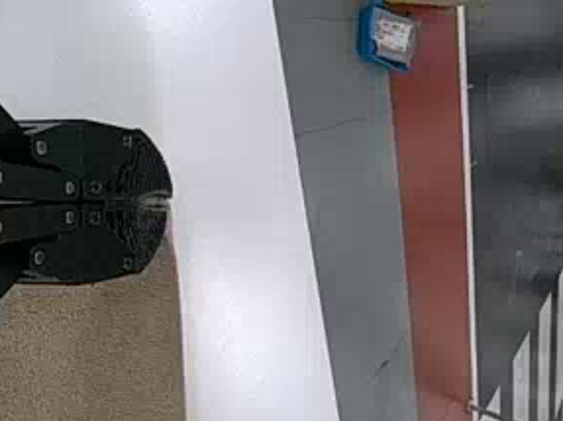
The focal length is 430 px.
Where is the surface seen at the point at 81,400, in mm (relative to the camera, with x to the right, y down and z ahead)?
(-121, 116, 268)

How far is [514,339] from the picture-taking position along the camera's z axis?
3861mm

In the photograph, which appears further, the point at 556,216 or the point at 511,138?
the point at 556,216

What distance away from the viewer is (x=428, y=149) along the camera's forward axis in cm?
230.6

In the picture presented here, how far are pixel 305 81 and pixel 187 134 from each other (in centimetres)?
133.0

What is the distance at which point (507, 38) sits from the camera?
10.190 ft

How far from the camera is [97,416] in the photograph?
0.902 ft

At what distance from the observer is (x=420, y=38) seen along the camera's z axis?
214.5cm

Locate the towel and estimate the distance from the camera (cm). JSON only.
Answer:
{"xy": [83, 359], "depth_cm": 26.7}

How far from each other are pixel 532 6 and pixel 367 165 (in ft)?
9.446

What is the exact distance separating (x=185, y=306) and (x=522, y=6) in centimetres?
405.6

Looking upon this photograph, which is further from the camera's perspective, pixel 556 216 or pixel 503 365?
pixel 556 216

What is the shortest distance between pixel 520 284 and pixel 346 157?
3.037 metres

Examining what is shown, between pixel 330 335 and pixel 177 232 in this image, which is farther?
pixel 330 335

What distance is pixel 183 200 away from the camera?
309 millimetres

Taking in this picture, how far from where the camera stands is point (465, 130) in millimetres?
2671

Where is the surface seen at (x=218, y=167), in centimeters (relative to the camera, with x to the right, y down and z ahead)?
(-4.7, -3.3, 32.8)

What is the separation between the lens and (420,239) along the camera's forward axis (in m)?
2.326
